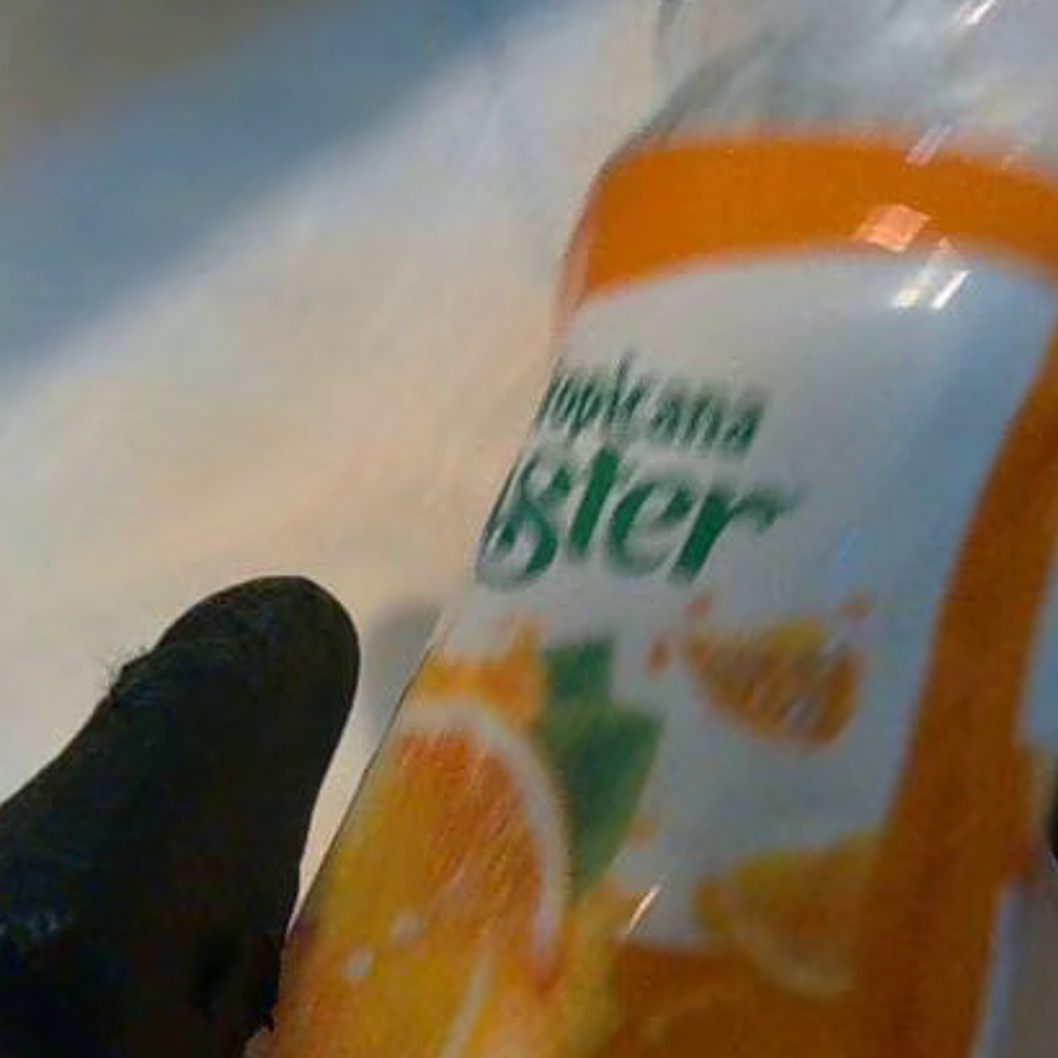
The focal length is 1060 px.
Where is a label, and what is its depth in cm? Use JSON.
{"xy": [793, 589], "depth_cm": 7.0}
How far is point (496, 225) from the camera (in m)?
0.130
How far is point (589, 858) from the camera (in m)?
0.069
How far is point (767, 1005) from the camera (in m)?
0.066
